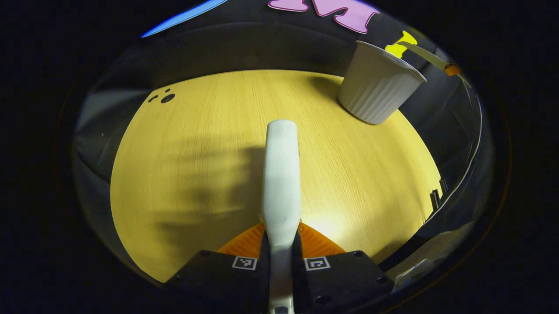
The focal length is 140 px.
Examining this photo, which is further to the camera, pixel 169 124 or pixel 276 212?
pixel 169 124

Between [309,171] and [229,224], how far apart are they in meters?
0.169

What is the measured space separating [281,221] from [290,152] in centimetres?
7.6

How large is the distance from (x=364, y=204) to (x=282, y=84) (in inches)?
17.05

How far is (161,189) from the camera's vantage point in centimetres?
18.2

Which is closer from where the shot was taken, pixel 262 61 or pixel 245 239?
pixel 245 239

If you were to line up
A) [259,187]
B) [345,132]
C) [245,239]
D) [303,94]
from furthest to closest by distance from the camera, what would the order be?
[303,94], [345,132], [259,187], [245,239]

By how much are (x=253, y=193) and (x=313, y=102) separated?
311mm

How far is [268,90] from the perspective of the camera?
0.358 meters

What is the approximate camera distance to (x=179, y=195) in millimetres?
186

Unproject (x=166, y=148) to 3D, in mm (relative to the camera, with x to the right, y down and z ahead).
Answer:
(-239, -26, 223)

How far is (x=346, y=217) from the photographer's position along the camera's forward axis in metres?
0.205

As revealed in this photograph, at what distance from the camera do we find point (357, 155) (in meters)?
0.277

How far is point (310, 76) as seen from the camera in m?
0.445

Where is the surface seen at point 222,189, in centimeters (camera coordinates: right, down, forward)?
(-9.2, 5.4, 20.6)

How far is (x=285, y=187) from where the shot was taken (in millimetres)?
121

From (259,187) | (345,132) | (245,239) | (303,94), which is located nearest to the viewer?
(245,239)

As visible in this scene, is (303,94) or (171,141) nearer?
(171,141)

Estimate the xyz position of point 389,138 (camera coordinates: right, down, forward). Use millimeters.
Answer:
(342, -74, 333)

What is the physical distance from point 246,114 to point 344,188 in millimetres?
271

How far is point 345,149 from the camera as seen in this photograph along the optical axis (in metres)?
0.281

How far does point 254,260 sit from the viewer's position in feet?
0.225

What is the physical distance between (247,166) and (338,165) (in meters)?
0.173
